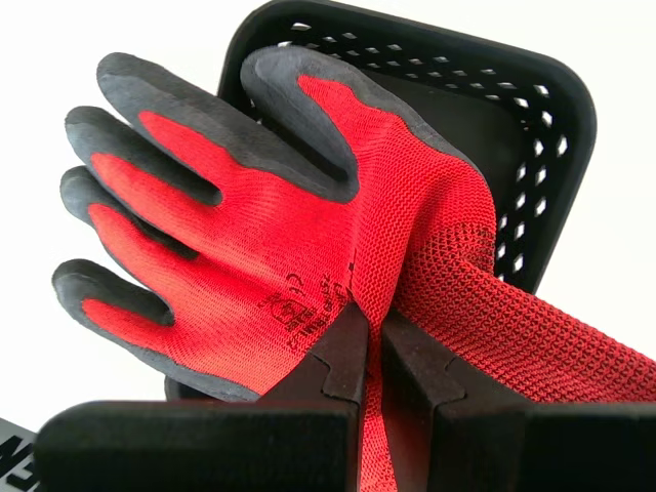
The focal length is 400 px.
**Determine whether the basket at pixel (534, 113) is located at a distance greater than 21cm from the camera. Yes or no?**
No.

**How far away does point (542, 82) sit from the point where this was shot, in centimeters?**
Its depth is about 13.7cm.

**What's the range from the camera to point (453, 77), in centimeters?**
The depth is 16.8cm.

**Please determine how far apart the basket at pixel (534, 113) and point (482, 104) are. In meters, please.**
That's roughly 0.030m.

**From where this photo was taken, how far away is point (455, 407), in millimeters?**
Estimated at 55mm.

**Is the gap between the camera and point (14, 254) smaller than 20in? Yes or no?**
Yes.

